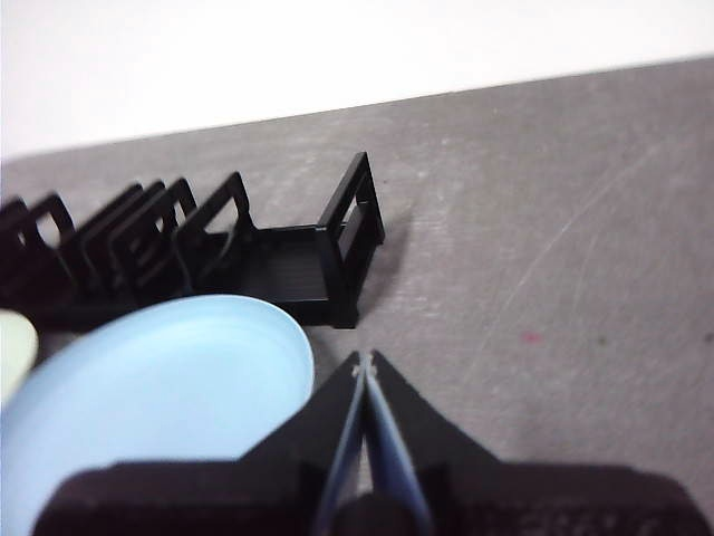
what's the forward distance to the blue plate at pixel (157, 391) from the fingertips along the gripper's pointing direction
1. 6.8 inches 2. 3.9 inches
1. 6.8 inches

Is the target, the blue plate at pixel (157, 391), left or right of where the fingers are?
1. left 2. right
1. left

